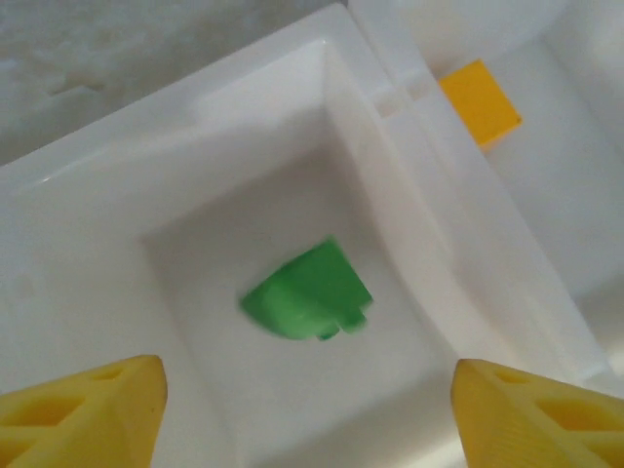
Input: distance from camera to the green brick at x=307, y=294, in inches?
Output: Roughly 5.8in
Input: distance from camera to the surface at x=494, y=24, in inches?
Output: Roughly 6.0in
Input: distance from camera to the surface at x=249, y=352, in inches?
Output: Roughly 6.8in
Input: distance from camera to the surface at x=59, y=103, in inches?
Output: Roughly 7.7in
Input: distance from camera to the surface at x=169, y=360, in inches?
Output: Roughly 5.8in
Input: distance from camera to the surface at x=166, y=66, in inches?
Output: Roughly 7.7in
